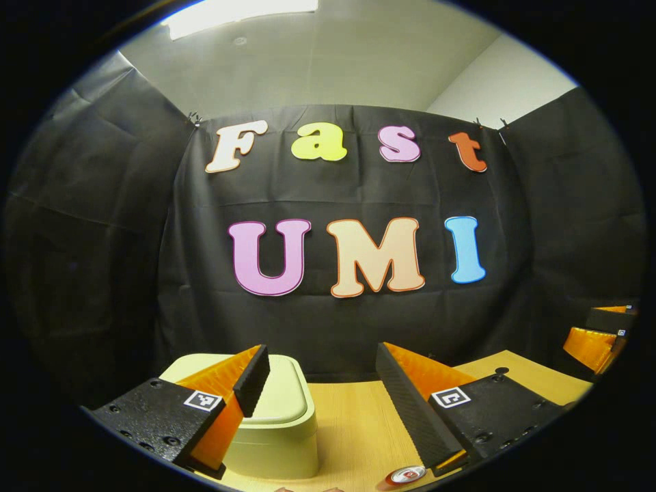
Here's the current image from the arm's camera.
**Say the depth of the point at [456, 289]. Tell me briefly.**
Roughly 65.3 centimeters from the viewpoint.

**Say the depth of the point at [417, 105]. Tell me briefly.**
Roughly 146.2 centimeters from the viewpoint.

**Say the depth of the point at [201, 113]. Tell me briefly.**
Roughly 87.9 centimeters from the viewpoint.

